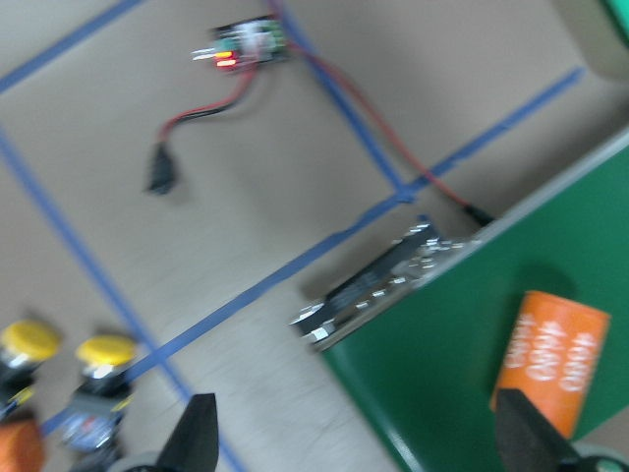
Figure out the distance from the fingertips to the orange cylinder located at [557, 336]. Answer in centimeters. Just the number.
19.0
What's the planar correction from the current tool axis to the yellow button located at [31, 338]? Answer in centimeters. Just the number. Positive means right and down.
-22.1, 3.5
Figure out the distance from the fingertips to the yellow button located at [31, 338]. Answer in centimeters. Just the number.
27.8
